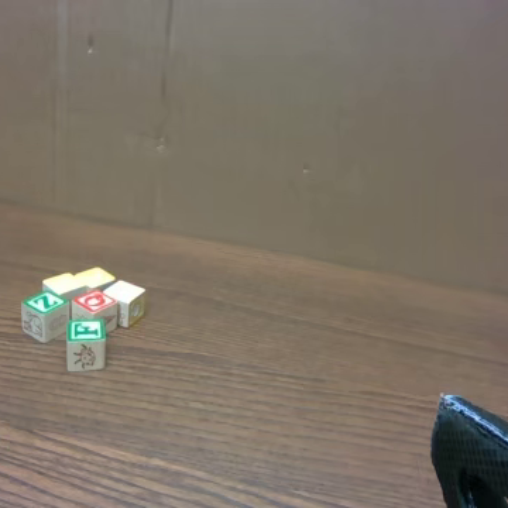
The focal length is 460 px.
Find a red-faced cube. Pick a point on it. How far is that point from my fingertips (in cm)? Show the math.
Where the fingertips would meet: pixel (208, 420), depth ≈ 9.5 cm
Red-faced cube: pixel (95, 305), depth ≈ 40.8 cm
Ahead = object depth − fingertip depth = 40.8 − 9.5 = 31.3 cm
Right of the fingertips ≈ -10.1 cm
Down from the fingertips ≈ 1.3 cm
Total distance = √(ahead² + right² + down²) = √(31.3² + (-10.1)² + 1.3²) = 32.9 cm
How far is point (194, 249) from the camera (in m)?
0.612
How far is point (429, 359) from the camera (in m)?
0.448
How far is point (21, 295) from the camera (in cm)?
46.4
